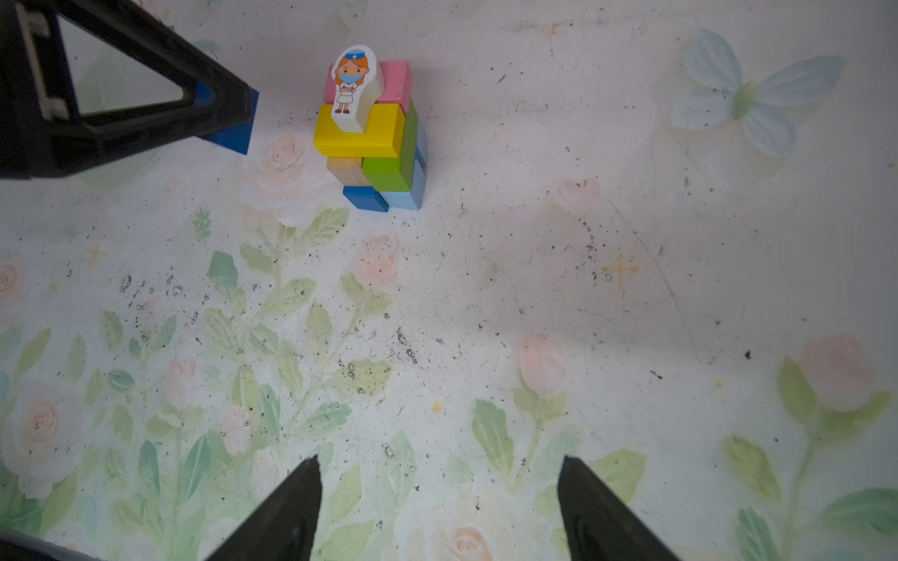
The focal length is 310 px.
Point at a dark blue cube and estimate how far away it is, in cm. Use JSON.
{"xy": [363, 197], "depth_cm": 26.5}
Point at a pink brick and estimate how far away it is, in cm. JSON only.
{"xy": [397, 71], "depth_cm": 21.7}
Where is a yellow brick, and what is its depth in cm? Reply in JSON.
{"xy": [379, 143], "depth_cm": 21.2}
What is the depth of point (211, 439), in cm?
28.7
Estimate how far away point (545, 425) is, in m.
0.23
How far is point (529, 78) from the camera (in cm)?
27.8
